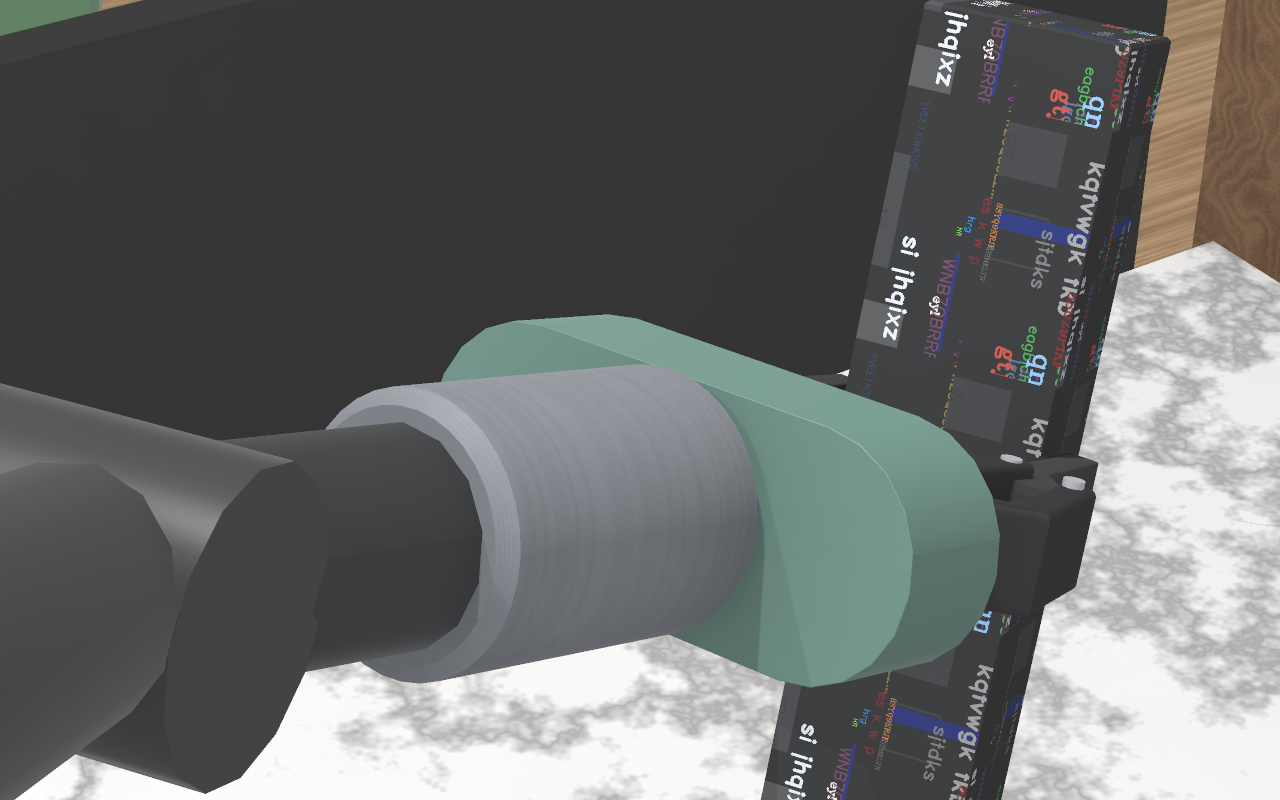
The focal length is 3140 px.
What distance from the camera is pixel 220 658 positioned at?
0.471m

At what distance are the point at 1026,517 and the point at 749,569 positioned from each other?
5.6cm

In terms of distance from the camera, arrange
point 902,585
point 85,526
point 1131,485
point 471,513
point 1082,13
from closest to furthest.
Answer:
point 85,526 < point 471,513 < point 902,585 < point 1131,485 < point 1082,13

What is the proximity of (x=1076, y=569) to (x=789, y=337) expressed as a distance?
2.305 feet

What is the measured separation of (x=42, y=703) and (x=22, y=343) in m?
0.753

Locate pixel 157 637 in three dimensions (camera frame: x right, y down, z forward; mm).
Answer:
(-68, 33, 441)

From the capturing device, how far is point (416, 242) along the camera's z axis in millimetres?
1187

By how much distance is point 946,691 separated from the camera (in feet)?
2.207

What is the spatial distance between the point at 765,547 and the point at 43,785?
0.510m

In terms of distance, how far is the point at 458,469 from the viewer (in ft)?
1.743

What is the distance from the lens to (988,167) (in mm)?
653

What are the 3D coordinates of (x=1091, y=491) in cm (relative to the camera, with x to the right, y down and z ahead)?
(9.0, 1.8, 62.7)

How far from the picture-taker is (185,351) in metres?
1.150

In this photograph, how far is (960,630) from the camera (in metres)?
0.590

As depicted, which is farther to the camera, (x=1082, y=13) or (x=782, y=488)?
(x=1082, y=13)

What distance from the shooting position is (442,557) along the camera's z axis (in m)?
0.522

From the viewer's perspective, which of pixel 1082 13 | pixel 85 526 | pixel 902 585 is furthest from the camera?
pixel 1082 13

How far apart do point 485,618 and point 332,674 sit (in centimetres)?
56.4

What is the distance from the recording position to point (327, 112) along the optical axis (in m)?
1.134

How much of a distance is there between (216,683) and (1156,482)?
771 millimetres

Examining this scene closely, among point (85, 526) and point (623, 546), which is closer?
point (85, 526)

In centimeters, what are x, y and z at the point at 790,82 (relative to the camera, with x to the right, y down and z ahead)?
(6.0, -12.7, 125.8)

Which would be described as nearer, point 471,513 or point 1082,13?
point 471,513
